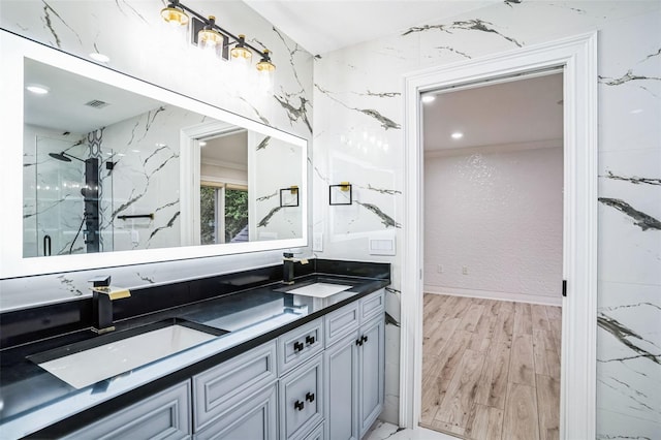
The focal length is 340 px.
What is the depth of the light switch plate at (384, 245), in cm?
224.6
